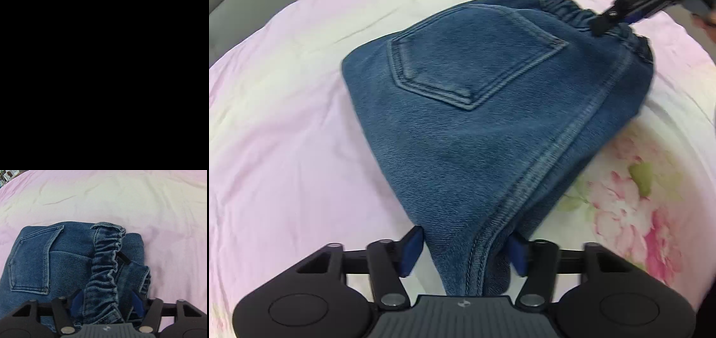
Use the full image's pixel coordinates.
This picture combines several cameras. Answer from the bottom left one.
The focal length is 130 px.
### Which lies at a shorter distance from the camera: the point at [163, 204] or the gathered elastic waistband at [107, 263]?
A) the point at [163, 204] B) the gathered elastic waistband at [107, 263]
B

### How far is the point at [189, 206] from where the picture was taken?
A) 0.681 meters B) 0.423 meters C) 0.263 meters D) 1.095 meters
C

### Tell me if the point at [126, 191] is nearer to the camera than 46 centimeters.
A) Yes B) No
A

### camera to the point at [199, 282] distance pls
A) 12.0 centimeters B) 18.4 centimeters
B

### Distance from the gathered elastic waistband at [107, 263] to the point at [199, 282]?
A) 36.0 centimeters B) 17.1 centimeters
B

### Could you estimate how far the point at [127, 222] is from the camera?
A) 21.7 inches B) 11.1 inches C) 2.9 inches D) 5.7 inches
B

